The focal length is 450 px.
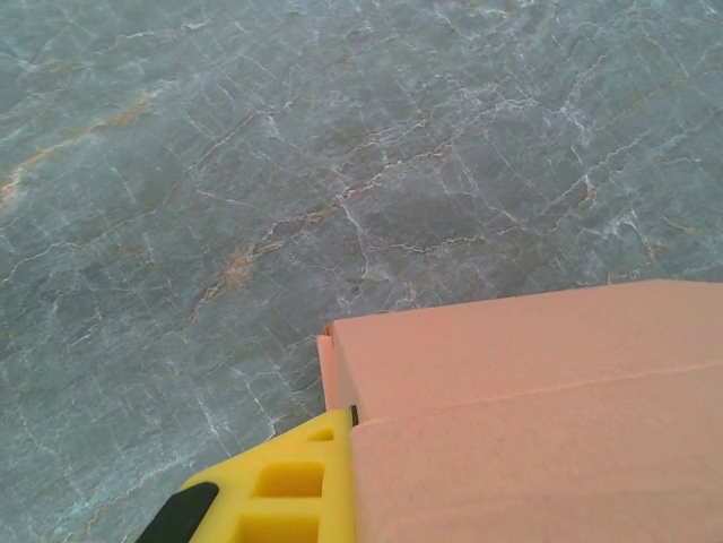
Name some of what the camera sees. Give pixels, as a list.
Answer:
- orange panel [531, 420]

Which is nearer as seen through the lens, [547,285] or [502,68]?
[547,285]

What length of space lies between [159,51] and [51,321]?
0.490 feet

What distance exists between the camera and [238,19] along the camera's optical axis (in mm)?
248

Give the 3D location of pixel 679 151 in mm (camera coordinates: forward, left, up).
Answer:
(263, -193, 73)

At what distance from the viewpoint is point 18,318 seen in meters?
0.194

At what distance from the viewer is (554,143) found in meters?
0.253

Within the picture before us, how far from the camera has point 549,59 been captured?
26.8 cm

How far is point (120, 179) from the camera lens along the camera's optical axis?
0.708 feet

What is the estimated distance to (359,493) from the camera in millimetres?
61

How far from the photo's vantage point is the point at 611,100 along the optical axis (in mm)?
267

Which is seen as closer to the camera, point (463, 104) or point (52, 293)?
point (52, 293)

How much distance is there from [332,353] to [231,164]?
0.108 meters

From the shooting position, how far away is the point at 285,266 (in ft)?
0.706

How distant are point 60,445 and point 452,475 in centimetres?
18.8

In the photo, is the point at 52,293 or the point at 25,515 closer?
the point at 25,515

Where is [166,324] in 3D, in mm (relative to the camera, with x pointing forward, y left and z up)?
(201, 86, -23)

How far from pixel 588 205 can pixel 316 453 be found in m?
0.229
